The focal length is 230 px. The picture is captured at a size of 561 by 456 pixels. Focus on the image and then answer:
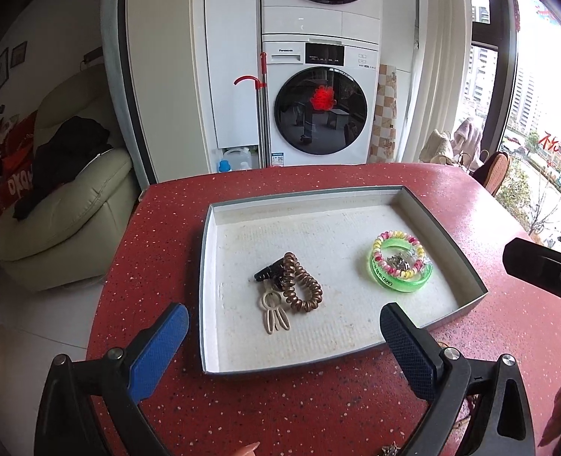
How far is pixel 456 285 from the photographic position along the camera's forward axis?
0.22m

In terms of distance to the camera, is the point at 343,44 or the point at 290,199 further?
the point at 343,44

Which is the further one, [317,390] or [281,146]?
[281,146]

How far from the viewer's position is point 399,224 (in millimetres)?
303

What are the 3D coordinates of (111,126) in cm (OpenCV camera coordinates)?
(-88.5, -54.2, 88.5)

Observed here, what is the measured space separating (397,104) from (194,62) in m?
1.20

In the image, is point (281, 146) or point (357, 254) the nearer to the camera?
point (357, 254)

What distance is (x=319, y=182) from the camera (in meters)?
0.40

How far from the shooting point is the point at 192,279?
248 mm

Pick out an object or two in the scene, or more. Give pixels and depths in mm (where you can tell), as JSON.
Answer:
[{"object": "cream clip", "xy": [272, 315], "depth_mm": 206}, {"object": "brown coil hair tie", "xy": [300, 285]}]

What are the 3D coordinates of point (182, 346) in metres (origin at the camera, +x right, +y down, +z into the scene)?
(-0.094, 0.112, 0.186)

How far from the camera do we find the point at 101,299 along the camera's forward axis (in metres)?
0.22

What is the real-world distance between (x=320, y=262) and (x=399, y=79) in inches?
57.10

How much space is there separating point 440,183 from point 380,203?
0.21 meters

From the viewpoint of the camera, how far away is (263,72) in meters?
0.78

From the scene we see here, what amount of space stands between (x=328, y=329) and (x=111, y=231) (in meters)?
0.85

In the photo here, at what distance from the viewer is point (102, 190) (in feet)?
2.00

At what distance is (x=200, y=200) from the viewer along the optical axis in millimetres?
366
